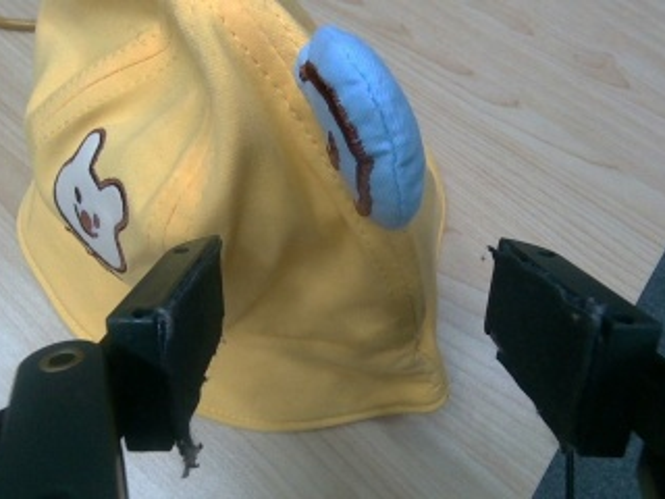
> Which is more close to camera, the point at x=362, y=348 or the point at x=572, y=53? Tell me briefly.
The point at x=362, y=348 sits closer.
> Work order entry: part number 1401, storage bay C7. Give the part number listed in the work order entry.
The part number is 1401.
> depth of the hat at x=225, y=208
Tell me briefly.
Approximately 11.7 cm.
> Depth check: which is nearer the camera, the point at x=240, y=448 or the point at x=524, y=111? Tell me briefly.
I'd say the point at x=240, y=448.
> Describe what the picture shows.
A yellow fabric hat with a white cartoon patch and a blue plush decoration lies on a light wood-grain surface between two black gripper fingers.
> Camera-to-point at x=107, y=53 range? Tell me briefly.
I'd estimate 14.0 cm.
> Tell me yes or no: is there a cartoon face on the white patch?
Yes, there is.
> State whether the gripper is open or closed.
The gripper is open.
